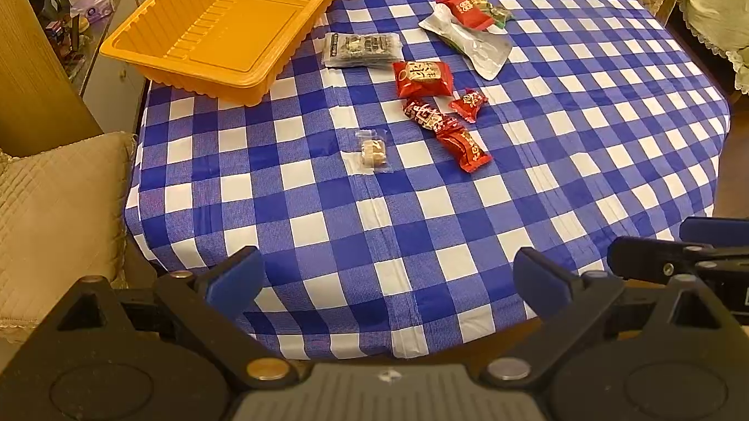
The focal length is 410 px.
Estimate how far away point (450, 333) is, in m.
0.293
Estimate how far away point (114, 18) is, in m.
1.005
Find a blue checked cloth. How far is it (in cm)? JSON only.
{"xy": [454, 221], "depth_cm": 34.0}
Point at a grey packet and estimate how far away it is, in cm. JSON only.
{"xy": [362, 49], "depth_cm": 42.8}
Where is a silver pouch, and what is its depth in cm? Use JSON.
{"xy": [470, 40], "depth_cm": 45.2}
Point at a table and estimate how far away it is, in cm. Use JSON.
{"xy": [285, 207], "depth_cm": 33.5}
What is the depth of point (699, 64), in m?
1.722
